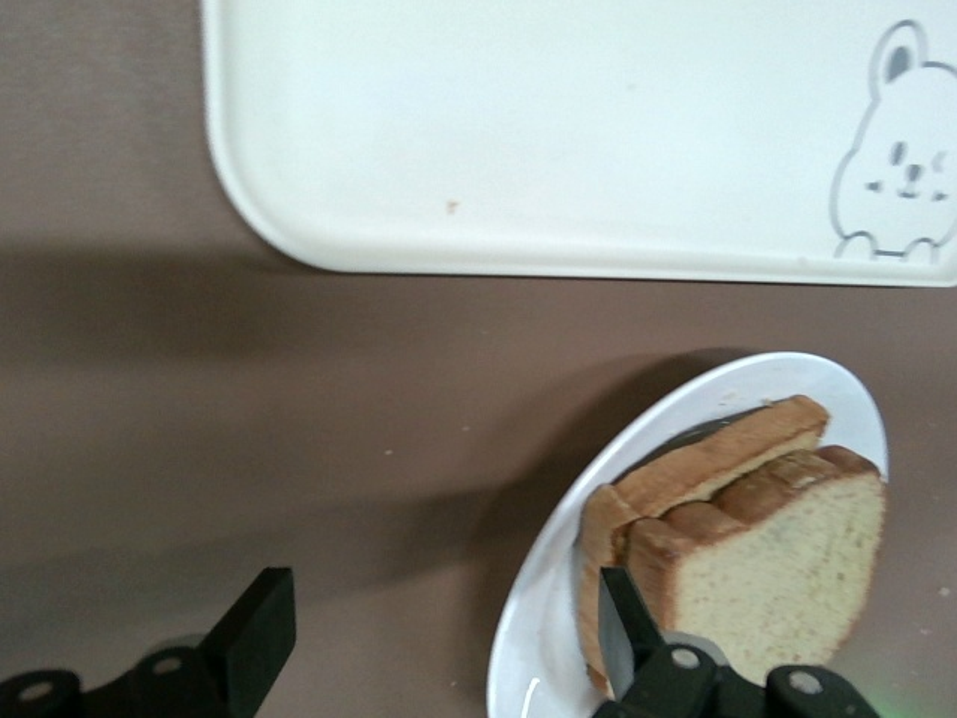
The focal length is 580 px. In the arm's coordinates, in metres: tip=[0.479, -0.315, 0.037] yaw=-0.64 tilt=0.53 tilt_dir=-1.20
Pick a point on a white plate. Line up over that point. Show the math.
White plate: pixel (536, 669)
Spot straight below the gripper: (395, 505)
Gap right in the image: about 0.050 m
Gap up in the image: about -0.089 m
Image right, in the arm's axes = (cos(yaw), sin(yaw)) = (cos(-0.64), sin(-0.64)) = (0.802, -0.597)
Image up, in the arm's axes = (-sin(yaw), cos(yaw)) = (0.597, 0.802)
Move = gap right * image right + gap up * image up = 0.050 * (0.802, -0.597) + (-0.089) * (0.597, 0.802) = (-0.013, -0.101) m
Goal = tip + move = (0.479, -0.315) + (-0.013, -0.101) = (0.466, -0.416) m
Length of the move = sqrt((-0.013)^2 + (-0.101)^2) = 0.102 m
Already lined up (within 0.02 m)? 0.102 >= 0.02, so no
